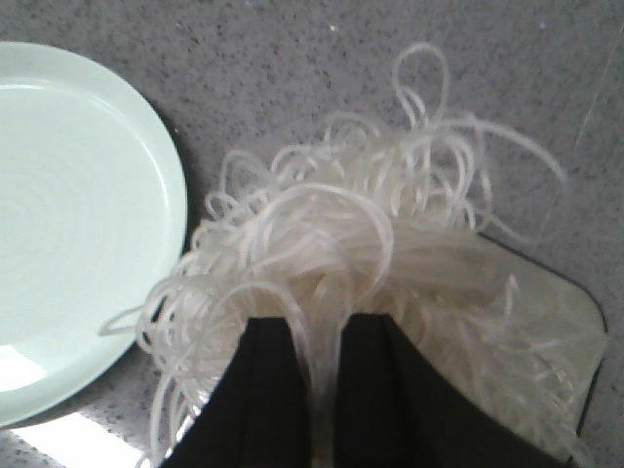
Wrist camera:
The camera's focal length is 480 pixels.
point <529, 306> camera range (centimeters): 21
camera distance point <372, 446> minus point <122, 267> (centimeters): -15
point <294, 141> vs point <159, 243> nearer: point <159, 243>
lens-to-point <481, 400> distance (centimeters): 18
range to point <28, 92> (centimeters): 25
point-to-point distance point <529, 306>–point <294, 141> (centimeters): 14
